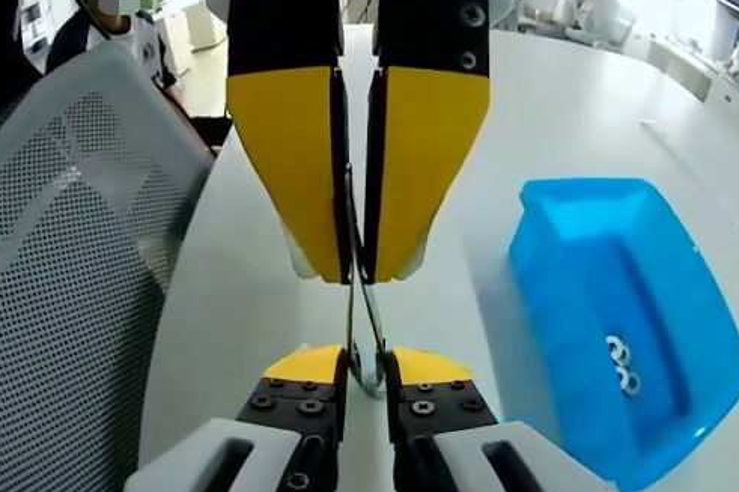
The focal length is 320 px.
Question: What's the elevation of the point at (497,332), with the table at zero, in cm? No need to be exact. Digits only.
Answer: 0

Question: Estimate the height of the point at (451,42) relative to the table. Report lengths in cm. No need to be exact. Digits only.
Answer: 14

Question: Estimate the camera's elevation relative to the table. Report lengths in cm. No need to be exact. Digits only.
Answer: 16

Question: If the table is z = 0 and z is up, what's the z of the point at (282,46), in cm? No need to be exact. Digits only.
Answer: 14

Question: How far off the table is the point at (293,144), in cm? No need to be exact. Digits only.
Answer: 13

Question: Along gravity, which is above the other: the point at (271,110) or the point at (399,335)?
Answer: point at (271,110)

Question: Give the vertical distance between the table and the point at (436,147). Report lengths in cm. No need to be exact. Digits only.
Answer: 12

